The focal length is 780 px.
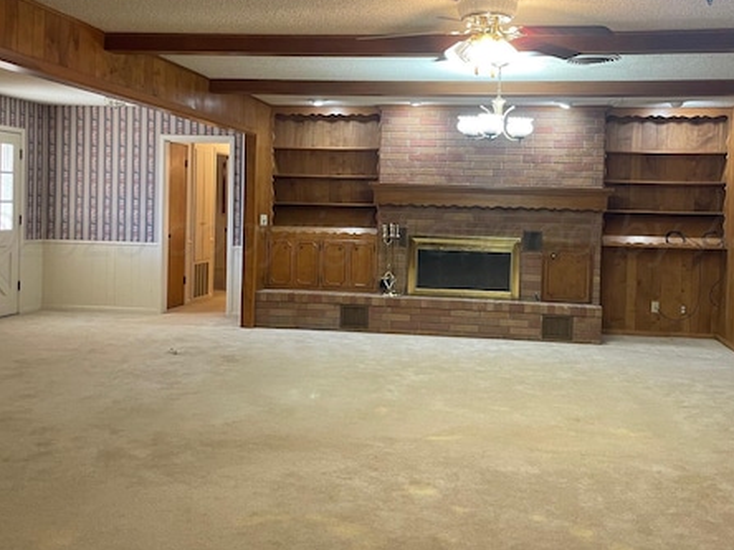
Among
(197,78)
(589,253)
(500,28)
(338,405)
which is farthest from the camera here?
(589,253)

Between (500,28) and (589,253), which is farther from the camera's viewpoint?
(589,253)

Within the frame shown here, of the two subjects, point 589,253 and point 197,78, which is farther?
point 589,253

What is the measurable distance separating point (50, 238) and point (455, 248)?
16.0 ft

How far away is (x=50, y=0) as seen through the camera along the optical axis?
4415 millimetres

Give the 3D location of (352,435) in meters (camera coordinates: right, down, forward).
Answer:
(-0.08, 0.90, 4.45)

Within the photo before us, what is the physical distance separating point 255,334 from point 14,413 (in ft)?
10.6

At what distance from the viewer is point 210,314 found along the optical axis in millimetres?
9181

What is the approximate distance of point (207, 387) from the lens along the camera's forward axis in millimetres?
5547

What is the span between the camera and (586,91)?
6630 millimetres

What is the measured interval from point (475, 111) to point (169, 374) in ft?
14.1

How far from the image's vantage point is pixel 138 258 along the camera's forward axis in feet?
30.6

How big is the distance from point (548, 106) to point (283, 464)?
5.39 metres

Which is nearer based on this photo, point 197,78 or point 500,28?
point 500,28

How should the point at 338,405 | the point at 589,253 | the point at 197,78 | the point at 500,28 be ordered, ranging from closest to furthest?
1. the point at 500,28
2. the point at 338,405
3. the point at 197,78
4. the point at 589,253

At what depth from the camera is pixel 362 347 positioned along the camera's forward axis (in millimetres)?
7201

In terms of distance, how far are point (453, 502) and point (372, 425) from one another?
1.23m

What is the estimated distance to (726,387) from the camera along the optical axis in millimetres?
5825

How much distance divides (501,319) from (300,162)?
2965mm

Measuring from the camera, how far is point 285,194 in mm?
9061

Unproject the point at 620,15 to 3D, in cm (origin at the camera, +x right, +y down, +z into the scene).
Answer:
(145, -148, 433)

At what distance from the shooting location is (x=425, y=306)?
803 centimetres

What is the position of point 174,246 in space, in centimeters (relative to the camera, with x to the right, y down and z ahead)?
(-234, -35, 955)
